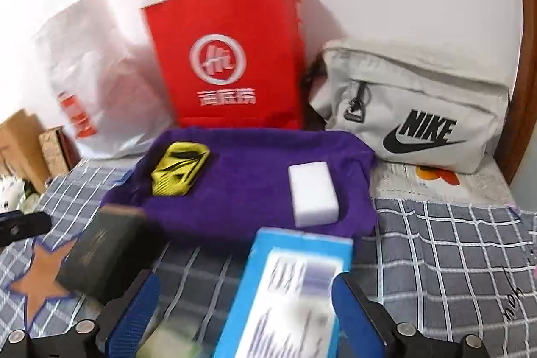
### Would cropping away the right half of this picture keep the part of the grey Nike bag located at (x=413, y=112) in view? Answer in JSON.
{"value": "no"}

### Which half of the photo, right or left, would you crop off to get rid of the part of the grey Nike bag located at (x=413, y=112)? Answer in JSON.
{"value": "right"}

